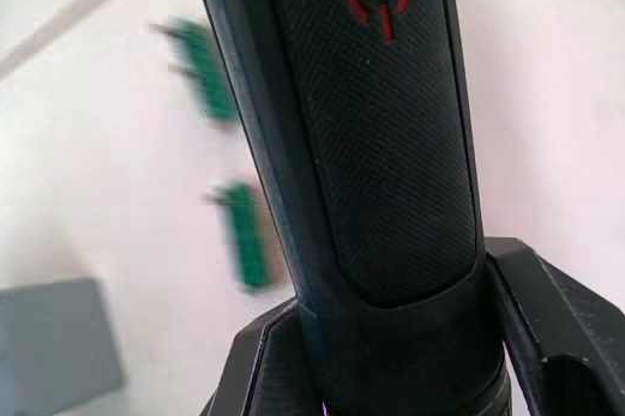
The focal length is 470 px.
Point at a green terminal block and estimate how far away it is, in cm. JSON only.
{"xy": [235, 198], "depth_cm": 19.5}
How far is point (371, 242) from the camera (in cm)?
6.6
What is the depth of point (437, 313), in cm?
7.2
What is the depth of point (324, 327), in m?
0.073
